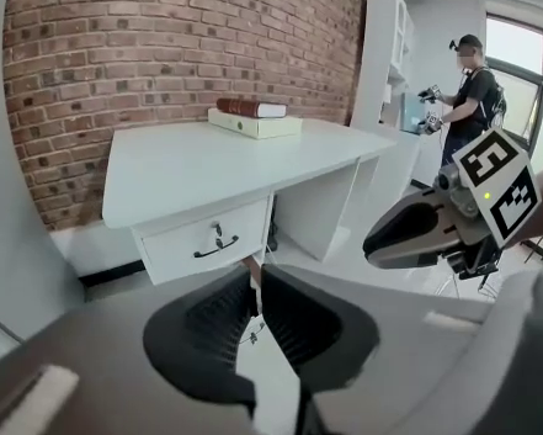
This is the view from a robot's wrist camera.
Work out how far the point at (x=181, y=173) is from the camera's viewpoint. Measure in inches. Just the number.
12.3

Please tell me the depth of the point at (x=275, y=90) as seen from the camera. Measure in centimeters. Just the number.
87.7

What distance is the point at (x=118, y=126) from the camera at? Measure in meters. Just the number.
0.508

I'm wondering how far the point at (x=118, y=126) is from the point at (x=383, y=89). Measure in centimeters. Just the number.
176.2

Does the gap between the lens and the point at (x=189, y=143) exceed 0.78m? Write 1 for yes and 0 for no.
0

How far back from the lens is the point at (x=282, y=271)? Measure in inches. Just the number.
4.3

